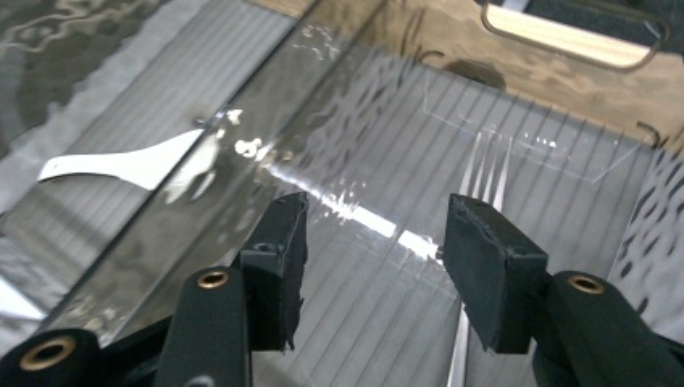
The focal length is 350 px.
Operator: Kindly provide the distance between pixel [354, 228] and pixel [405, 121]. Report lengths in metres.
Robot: That's roughly 0.076 meters.
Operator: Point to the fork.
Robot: [460, 344]
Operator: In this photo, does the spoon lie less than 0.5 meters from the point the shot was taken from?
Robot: yes
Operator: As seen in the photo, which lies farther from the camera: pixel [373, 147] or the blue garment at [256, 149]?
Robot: I don't see any blue garment in this image.
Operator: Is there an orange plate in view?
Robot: no
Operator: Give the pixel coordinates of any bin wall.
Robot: [266, 113]
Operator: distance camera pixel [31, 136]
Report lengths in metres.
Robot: The depth is 0.249 meters.
